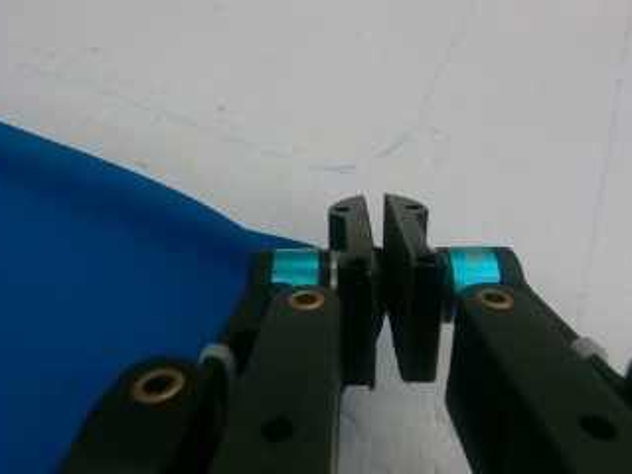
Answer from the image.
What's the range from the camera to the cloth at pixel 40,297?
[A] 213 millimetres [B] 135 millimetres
[B] 135 millimetres
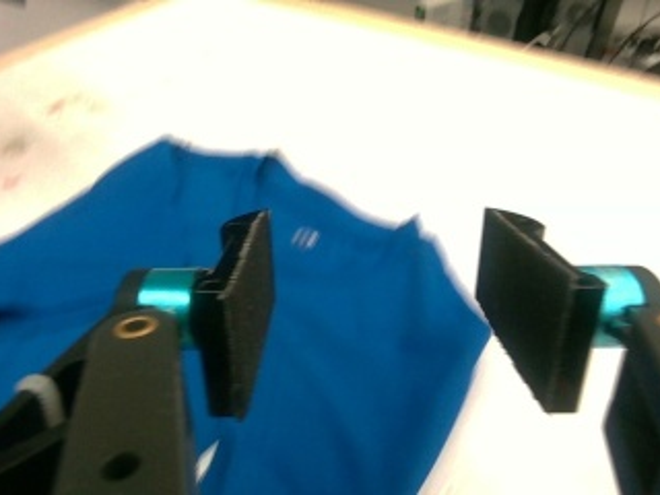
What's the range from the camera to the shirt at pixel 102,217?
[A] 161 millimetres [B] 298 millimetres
[B] 298 millimetres
